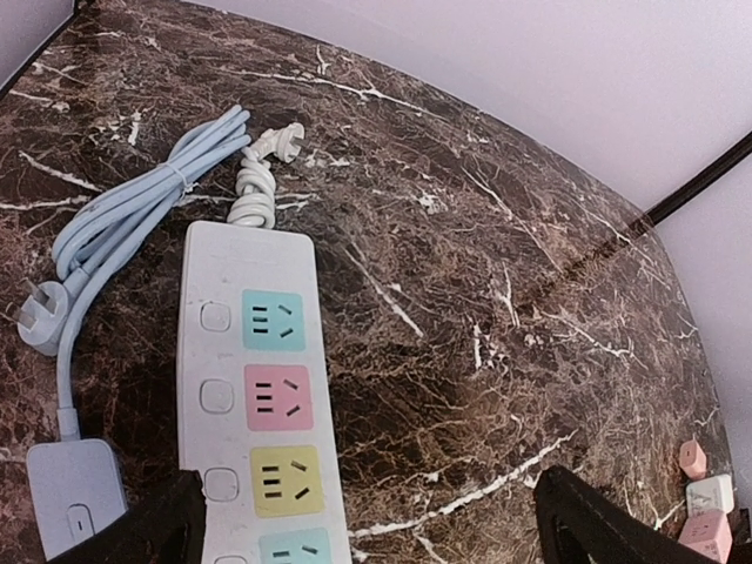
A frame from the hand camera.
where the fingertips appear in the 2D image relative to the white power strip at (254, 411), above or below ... Below.
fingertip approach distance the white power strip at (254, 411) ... 0.079 m.
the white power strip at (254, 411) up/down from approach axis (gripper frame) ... Down: 0.043 m.
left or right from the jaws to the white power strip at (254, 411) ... Left.
